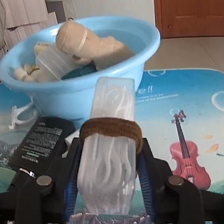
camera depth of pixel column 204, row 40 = 158 cm
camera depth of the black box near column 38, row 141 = 23 cm
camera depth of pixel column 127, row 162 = 9 cm
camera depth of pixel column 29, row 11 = 84 cm
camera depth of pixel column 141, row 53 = 22 cm
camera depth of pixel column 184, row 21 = 153 cm
